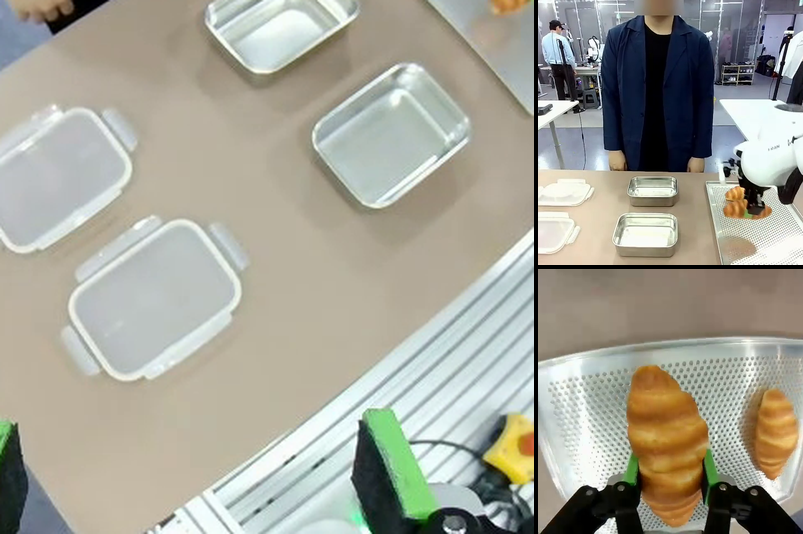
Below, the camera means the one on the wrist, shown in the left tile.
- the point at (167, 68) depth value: 0.75 m
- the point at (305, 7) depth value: 0.79 m
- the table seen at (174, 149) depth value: 0.73 m
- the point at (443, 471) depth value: 0.82 m
